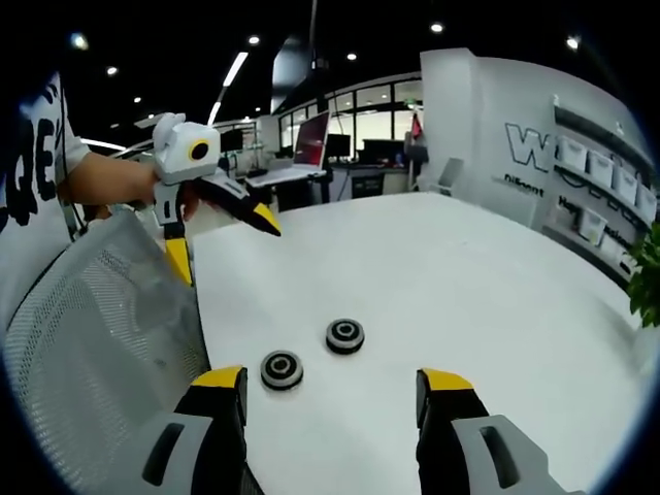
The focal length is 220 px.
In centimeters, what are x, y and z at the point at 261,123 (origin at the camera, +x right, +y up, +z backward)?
(-168.7, 328.2, -422.8)

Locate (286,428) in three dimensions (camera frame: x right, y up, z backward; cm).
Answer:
(-4.1, -14.7, -14.8)

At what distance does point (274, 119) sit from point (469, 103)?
4324 mm

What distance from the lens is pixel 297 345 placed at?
237mm

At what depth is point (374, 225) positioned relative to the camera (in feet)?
1.916

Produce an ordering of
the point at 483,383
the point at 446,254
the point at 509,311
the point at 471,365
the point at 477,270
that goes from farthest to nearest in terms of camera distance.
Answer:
the point at 446,254, the point at 477,270, the point at 509,311, the point at 471,365, the point at 483,383

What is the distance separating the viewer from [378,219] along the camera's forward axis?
63.2cm

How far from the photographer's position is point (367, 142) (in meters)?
2.744

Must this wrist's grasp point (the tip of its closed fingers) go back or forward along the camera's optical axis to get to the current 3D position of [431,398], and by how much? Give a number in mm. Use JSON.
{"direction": "back", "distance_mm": 54}

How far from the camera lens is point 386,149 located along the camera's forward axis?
8.507 feet

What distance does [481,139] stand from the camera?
1564mm

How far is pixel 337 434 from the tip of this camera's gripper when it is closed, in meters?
0.090

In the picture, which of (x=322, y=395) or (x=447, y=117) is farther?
(x=447, y=117)

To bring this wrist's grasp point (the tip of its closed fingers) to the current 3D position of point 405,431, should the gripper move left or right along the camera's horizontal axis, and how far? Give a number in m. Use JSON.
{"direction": "right", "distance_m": 0.061}

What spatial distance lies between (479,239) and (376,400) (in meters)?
0.559

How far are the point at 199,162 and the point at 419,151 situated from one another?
2.481 metres

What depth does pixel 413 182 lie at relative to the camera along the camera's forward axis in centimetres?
233.5

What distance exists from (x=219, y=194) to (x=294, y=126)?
206.61 inches

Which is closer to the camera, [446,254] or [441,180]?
[446,254]

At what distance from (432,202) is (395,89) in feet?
10.636

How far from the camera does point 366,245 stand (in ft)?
1.536

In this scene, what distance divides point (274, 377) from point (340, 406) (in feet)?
0.221

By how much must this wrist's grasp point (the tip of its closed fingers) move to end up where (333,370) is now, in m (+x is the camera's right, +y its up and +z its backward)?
(-0.003, -0.052, -0.082)

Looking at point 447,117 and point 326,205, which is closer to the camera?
point 326,205

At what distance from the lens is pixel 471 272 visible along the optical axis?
0.375 meters

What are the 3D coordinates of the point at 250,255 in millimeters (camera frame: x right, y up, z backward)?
(-173, 13, -434)

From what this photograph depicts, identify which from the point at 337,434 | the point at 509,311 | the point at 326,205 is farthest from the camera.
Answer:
the point at 326,205
